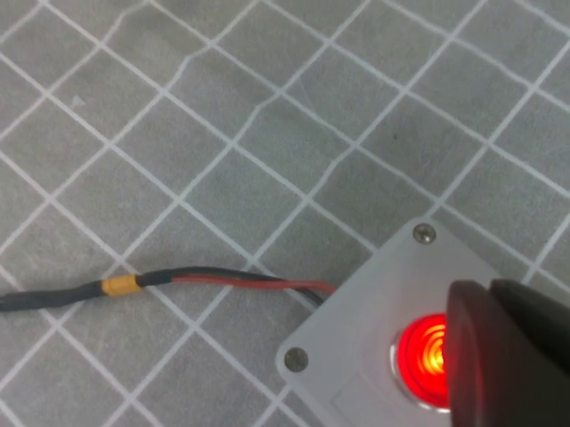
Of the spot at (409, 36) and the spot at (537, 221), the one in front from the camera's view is the spot at (537, 221).
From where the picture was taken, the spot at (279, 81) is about 26.0 centimetres away.
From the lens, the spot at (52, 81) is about 26.9 centimetres away.
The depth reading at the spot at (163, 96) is 26.1 centimetres.
